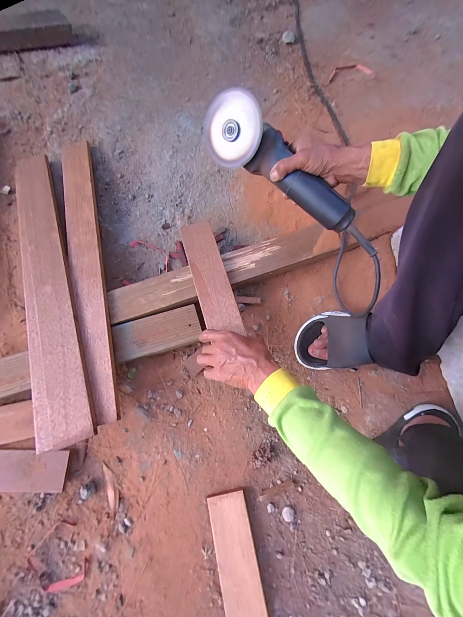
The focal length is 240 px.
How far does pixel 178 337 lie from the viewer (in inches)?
17.73

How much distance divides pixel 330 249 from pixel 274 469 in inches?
17.15

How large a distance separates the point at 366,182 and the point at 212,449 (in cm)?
52.0

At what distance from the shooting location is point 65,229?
511mm

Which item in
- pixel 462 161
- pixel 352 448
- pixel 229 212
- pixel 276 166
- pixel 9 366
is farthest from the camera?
pixel 229 212

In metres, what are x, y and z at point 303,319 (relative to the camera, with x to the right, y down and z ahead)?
(0.155, 0.024, 0.515)

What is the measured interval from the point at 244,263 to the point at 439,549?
42.5 cm

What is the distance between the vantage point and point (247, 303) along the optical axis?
0.516 m

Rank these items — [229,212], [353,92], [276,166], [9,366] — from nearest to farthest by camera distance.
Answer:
[276,166] < [9,366] < [229,212] < [353,92]

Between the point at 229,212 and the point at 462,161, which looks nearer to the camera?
the point at 462,161

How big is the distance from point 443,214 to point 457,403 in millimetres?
436

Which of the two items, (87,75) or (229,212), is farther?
(87,75)

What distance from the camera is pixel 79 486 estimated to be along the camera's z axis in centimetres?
44.4

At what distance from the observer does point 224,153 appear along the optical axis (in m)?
0.444

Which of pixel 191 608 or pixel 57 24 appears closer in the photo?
pixel 191 608

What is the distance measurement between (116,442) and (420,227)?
1.842ft

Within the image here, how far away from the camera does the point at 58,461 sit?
1.416ft

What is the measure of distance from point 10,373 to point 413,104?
3.649ft

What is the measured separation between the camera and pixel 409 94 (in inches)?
25.60

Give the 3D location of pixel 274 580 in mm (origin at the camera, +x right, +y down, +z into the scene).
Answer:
(73, 456, 405)

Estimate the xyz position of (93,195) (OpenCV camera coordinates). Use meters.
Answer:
(-0.299, -0.246, 0.526)

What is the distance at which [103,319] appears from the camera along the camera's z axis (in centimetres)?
43.8

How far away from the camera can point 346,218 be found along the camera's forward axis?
37.9 centimetres
